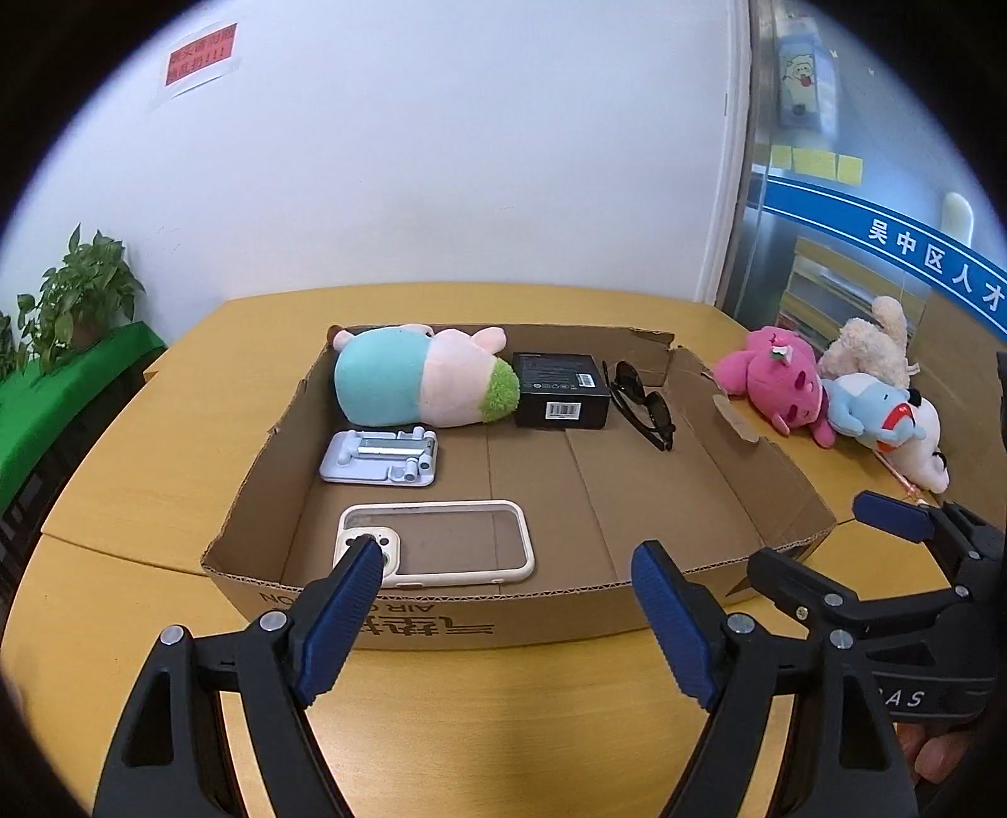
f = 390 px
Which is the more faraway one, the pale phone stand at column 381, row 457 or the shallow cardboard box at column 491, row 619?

the pale phone stand

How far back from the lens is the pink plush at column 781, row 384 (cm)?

approximately 44.0 cm

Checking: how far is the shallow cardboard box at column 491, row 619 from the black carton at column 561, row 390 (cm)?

approximately 26.2 cm

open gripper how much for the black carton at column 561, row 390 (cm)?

approximately 9.9 cm

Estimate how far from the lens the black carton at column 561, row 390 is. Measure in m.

approximately 0.402 m

